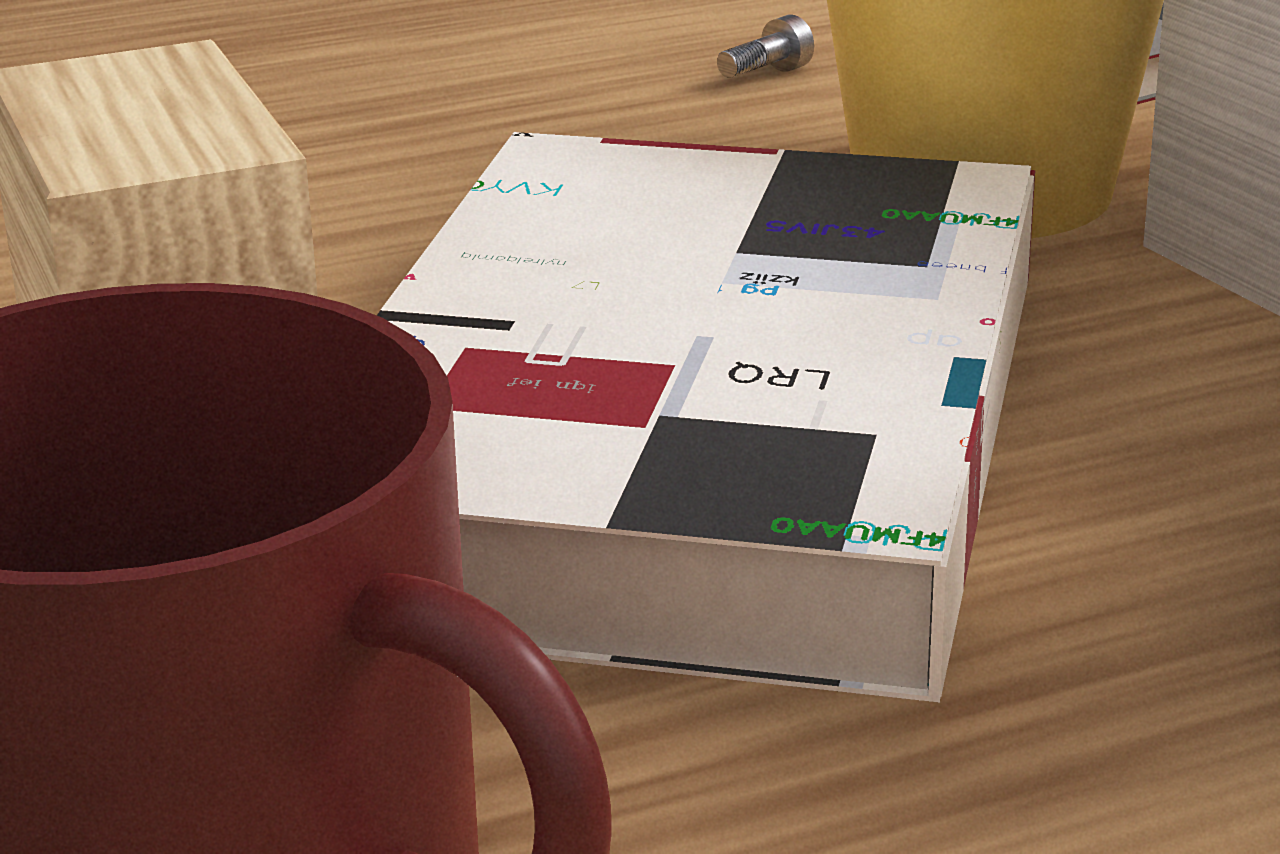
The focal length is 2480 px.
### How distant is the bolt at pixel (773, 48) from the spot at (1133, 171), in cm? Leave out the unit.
11.6

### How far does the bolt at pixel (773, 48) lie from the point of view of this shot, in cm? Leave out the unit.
69.6

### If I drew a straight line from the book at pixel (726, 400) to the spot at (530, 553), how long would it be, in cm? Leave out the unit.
5.5

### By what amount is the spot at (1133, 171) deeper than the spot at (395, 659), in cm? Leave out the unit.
30.1

